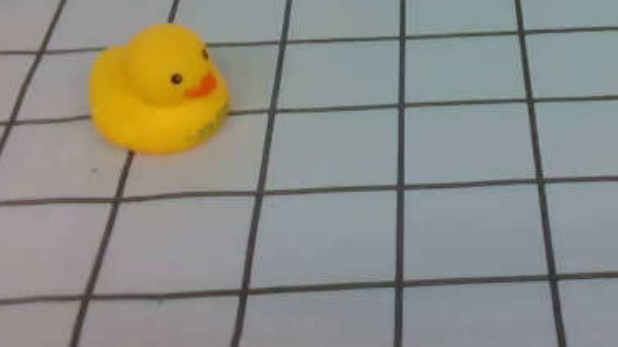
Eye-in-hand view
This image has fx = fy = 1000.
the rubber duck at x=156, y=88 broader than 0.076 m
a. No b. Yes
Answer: a. No
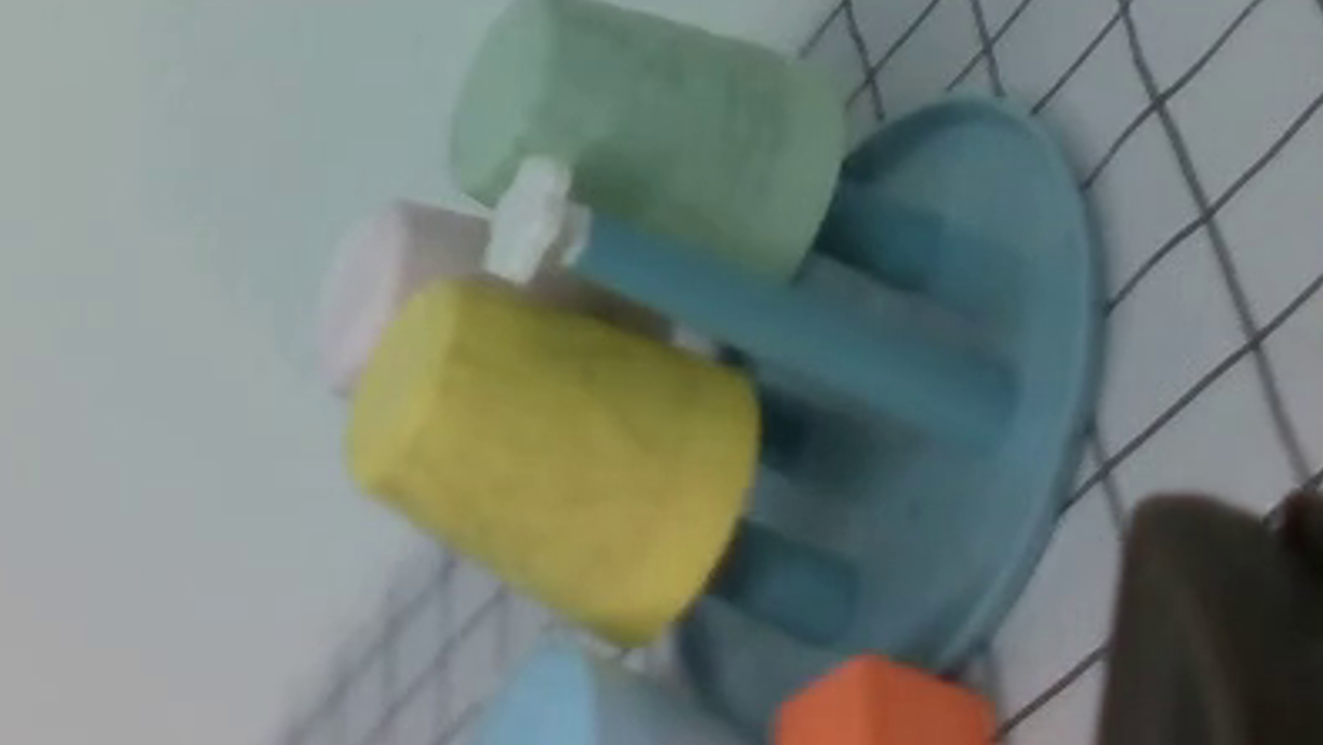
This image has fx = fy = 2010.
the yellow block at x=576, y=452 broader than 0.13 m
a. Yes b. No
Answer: b. No
